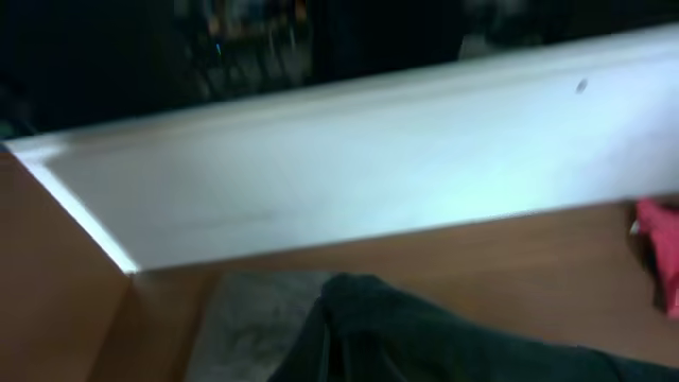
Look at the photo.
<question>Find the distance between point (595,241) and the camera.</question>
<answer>0.766 metres</answer>
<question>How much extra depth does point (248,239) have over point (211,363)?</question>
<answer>0.253 metres</answer>
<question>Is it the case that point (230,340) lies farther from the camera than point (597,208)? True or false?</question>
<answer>False</answer>
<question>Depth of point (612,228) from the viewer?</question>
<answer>0.783 metres</answer>
